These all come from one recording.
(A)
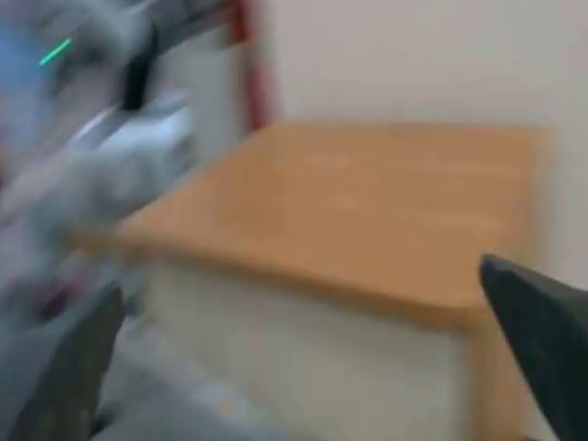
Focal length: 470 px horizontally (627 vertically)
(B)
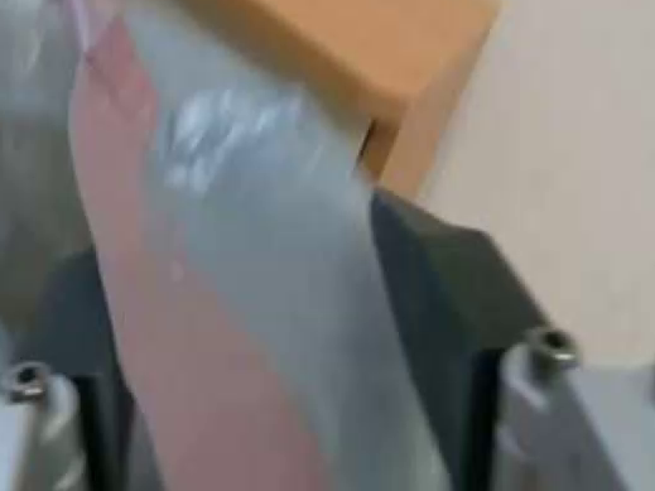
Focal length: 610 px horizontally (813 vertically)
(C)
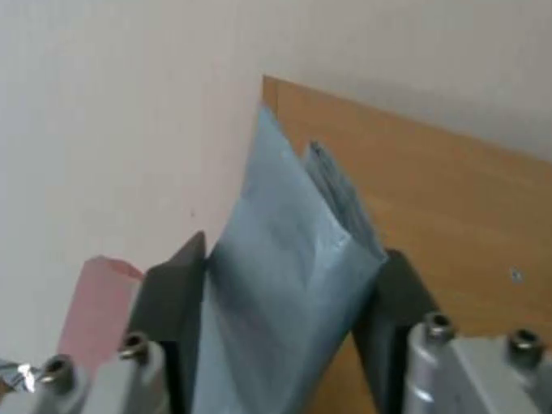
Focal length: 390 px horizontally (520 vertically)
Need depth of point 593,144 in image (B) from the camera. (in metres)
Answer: 0.675 m
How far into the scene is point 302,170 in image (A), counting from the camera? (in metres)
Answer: 0.558 m
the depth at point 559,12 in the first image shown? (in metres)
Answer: 0.607 m
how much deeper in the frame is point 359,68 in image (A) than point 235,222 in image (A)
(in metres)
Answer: 0.215 m
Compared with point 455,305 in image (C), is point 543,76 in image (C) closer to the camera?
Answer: no
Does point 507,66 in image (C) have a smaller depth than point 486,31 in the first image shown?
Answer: yes
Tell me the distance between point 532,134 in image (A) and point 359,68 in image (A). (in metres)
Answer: 0.247 m
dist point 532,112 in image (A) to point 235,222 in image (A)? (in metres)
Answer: 0.434 m
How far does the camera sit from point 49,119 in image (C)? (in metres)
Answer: 0.433 m
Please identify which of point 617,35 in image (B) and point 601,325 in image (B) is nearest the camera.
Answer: point 617,35 in image (B)
